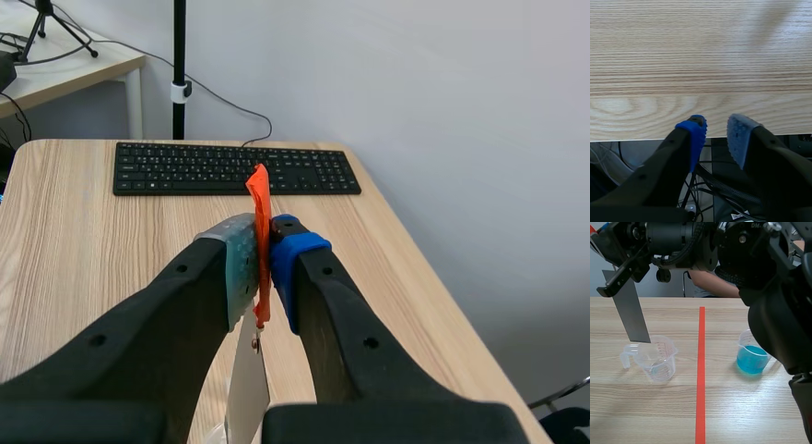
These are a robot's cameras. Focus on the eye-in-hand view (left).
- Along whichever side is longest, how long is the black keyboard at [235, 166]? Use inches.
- approx. 16.0 inches
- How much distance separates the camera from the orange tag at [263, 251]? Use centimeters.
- approx. 12.3 centimeters
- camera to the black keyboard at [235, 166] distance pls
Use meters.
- approx. 0.613 meters
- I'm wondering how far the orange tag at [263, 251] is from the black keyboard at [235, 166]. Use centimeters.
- approx. 51.0 centimeters
